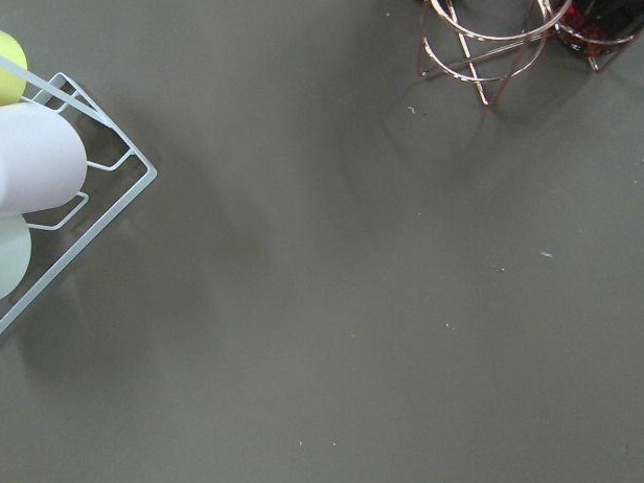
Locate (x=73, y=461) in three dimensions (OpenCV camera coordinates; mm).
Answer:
(-210, 187, 410)

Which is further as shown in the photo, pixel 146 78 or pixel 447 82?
pixel 146 78

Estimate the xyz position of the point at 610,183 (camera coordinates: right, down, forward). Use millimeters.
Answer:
(221, -45, 372)

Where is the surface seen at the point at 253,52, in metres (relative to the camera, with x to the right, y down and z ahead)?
(-0.059, -0.163, 0.420)

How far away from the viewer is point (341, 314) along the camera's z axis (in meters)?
0.391

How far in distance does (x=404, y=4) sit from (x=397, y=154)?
12.7cm

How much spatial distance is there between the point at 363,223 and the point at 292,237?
2.35 inches

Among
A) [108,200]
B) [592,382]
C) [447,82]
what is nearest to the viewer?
[592,382]

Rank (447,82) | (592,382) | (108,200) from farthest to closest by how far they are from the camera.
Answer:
(108,200)
(447,82)
(592,382)

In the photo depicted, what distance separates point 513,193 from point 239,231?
0.223 meters

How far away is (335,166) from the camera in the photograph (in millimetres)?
402

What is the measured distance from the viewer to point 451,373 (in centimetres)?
37.6

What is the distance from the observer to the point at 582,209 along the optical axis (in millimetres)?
373

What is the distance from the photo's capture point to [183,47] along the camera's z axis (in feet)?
1.409

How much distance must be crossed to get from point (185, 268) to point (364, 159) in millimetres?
176

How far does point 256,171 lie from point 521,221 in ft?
0.712

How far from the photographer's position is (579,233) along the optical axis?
372 mm

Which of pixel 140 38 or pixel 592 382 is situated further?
pixel 140 38

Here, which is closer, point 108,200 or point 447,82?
point 447,82

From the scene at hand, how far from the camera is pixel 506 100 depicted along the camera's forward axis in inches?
15.30

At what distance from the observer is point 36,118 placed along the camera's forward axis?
315mm

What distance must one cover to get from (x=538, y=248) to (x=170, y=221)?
11.84 inches

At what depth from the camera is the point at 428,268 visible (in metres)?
0.385
